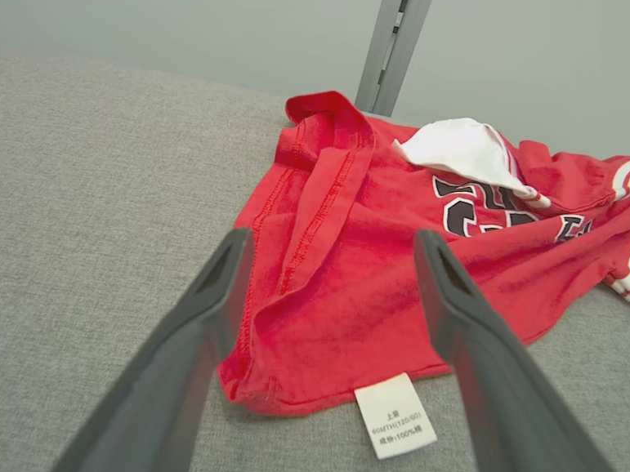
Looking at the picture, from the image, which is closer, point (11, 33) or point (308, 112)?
point (308, 112)

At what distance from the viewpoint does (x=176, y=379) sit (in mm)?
67

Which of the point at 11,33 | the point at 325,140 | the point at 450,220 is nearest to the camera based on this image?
the point at 450,220

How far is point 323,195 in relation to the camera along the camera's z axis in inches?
9.54

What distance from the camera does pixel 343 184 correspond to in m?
0.252

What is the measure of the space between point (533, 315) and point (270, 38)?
60.6cm

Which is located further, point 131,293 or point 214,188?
point 214,188

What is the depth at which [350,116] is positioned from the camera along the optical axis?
0.322 m

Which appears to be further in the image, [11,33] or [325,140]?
[11,33]

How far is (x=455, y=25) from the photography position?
0.649 metres

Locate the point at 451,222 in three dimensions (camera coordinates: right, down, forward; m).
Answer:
(0.094, -0.010, 0.271)

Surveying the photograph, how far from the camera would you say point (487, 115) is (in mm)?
754

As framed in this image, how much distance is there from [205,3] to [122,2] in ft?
0.437

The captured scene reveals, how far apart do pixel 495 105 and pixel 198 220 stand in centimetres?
69.7

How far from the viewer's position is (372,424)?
0.553 feet

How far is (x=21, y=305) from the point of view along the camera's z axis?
178mm

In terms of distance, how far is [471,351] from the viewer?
73 mm

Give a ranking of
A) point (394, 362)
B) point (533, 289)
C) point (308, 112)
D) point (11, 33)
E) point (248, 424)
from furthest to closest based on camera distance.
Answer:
point (11, 33), point (308, 112), point (533, 289), point (394, 362), point (248, 424)

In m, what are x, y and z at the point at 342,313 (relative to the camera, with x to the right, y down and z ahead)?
(0.014, 0.037, 0.193)

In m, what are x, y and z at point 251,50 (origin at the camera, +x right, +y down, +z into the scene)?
(-0.109, -0.320, 0.667)

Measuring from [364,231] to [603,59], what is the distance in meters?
0.741

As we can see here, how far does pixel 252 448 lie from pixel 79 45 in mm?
741

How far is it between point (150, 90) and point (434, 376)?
1.110 feet
